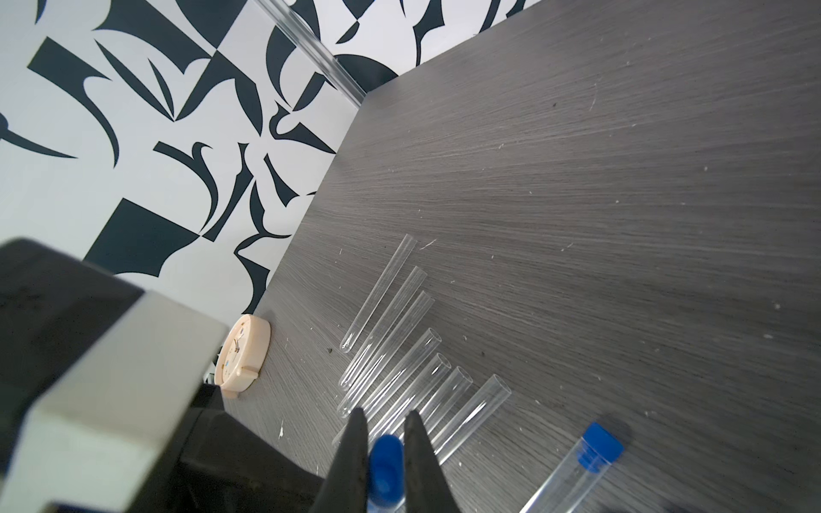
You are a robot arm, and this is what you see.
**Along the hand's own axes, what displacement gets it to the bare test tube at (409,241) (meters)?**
0.013 m right, 0.051 m down, 0.261 m forward

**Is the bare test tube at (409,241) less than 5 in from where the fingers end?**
No

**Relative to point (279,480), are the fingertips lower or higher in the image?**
Higher

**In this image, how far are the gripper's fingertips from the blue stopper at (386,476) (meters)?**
Roughly 0.031 m

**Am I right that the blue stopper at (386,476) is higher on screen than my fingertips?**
No

